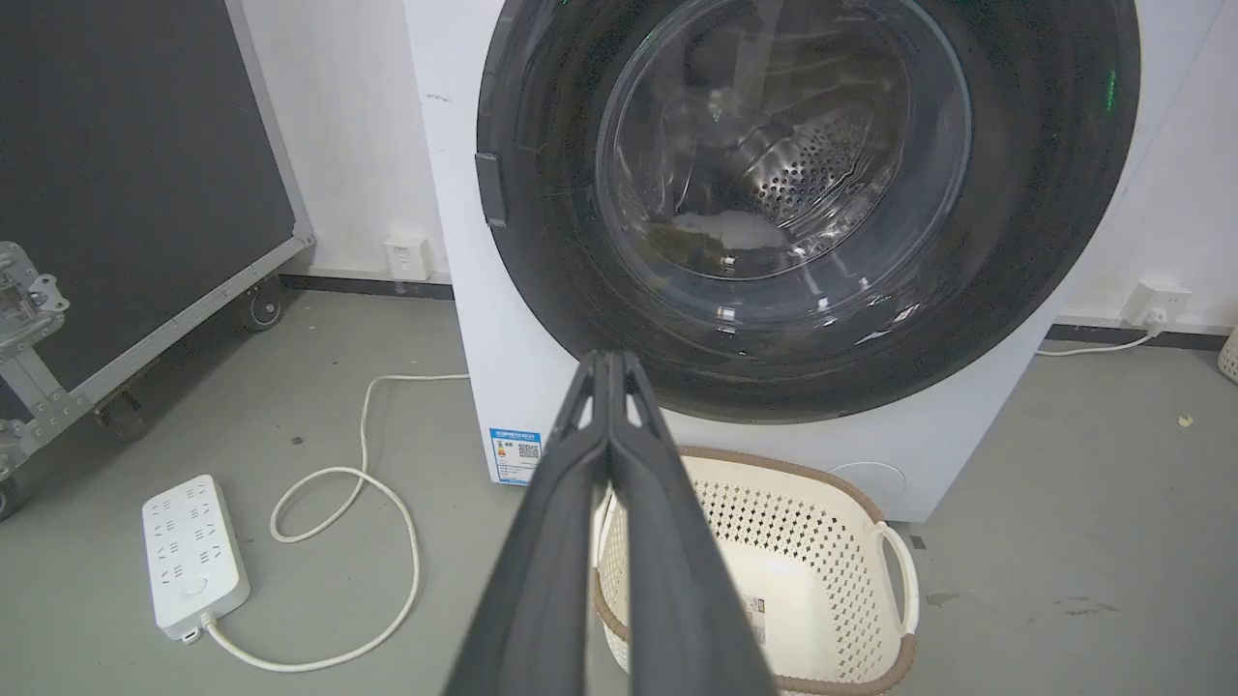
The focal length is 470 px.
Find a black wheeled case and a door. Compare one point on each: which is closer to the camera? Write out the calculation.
Black wheeled case: at (125, 174), depth: about 68.9 cm
Door: at (541, 241), depth: about 43.5 cm
Comparison: 43.5 < 68.9
Closer to the camera: door
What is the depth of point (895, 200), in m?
0.426
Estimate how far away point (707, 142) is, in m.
0.430
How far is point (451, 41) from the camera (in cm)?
37.3
